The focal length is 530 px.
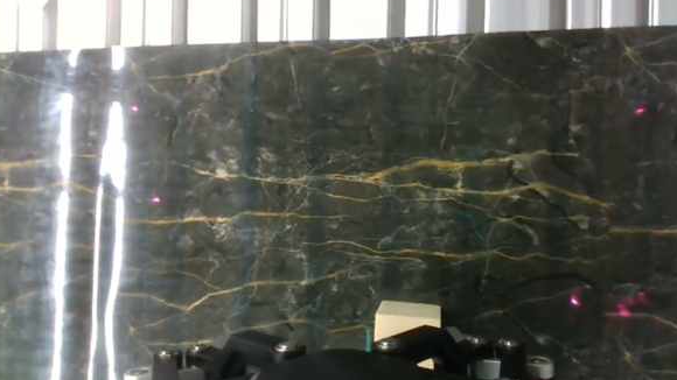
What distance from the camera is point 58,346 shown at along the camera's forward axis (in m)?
0.306

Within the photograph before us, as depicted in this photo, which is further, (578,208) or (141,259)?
(141,259)

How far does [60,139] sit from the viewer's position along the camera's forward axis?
12.02 inches

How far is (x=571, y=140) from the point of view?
257mm

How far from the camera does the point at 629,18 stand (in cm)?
25.4

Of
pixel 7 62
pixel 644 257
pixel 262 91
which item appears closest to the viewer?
pixel 644 257

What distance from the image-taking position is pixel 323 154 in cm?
27.9

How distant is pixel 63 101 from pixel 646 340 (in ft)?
1.089

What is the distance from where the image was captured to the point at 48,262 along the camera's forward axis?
0.307 meters

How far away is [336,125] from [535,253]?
0.120 m

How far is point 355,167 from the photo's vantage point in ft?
0.906

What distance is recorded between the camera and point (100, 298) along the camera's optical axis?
0.301 m

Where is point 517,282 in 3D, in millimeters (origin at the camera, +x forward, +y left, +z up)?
(262, -89, -46)

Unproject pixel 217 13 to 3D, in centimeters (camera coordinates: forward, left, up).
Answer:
(29.1, 6.6, 9.7)

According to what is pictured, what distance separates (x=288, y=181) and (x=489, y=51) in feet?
0.403

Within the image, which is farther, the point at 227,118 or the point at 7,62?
the point at 7,62
